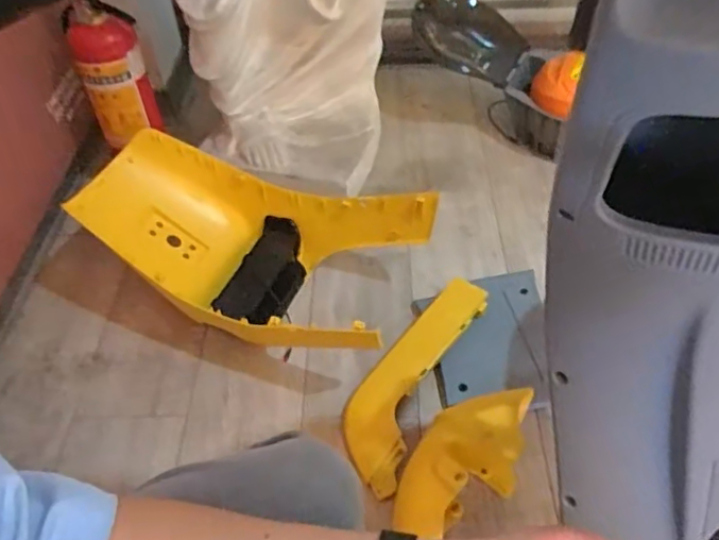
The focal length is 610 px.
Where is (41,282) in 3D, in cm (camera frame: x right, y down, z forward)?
(-62.6, 2.4, 120.9)

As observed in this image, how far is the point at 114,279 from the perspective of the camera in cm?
118.9

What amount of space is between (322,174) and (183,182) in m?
0.33

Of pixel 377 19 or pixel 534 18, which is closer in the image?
pixel 377 19

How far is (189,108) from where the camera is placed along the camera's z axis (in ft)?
5.36

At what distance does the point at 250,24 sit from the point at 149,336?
0.62m

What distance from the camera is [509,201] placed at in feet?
4.34

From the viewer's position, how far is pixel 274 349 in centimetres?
110.4

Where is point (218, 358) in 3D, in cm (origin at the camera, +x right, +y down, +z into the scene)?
(-25.9, 16.2, 112.2)

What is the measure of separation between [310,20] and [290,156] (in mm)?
303

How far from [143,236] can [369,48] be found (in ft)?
2.08

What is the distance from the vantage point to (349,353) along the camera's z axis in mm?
1095

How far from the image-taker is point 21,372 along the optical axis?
3.555ft

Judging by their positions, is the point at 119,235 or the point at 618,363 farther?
the point at 119,235

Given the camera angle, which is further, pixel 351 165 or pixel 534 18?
pixel 534 18

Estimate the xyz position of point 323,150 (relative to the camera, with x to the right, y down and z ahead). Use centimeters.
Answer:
(-8.3, -27.5, 140.8)

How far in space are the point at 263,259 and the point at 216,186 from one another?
16.6cm

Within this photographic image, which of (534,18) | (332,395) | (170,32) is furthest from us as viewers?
(534,18)

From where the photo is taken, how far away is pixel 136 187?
1.12 metres

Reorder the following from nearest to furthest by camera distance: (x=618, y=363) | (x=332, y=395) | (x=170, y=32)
1. (x=618, y=363)
2. (x=332, y=395)
3. (x=170, y=32)

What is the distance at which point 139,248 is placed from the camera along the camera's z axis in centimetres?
115.5

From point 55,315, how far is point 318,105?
72.1 cm

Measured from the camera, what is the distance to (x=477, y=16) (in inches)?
59.73
